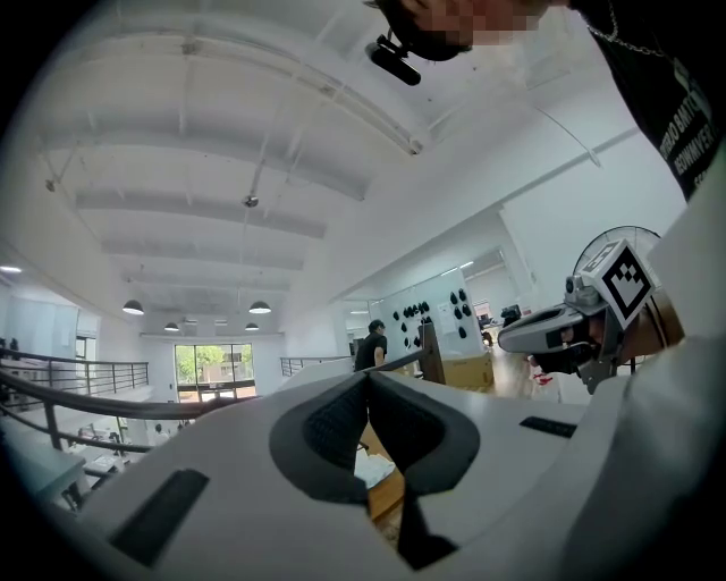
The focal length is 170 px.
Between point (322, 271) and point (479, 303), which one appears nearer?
point (322, 271)

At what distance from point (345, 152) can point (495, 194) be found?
195.4 cm

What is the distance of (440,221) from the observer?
170.1cm

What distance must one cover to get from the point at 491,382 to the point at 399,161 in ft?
12.631

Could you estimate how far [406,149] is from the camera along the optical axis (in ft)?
5.883

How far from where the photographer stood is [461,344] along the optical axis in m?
3.169

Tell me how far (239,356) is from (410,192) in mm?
7010

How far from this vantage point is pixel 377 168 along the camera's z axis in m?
2.356

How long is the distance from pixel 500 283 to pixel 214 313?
992.1 centimetres

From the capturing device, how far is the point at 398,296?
446.8 centimetres

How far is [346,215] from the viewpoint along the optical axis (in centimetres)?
309.6

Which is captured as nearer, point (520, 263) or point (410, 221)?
point (410, 221)

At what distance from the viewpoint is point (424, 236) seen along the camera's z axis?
1.857 meters

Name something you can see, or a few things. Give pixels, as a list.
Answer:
- white packet [372,468]
- wooden table [383,493]

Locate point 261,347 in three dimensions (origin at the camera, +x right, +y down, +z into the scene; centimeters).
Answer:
(-379.8, 218.3, 563.4)

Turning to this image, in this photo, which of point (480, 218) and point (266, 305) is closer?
point (480, 218)

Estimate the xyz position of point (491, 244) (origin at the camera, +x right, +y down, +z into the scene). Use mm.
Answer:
(2445, -854, 2795)

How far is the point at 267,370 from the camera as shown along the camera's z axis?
5.525m
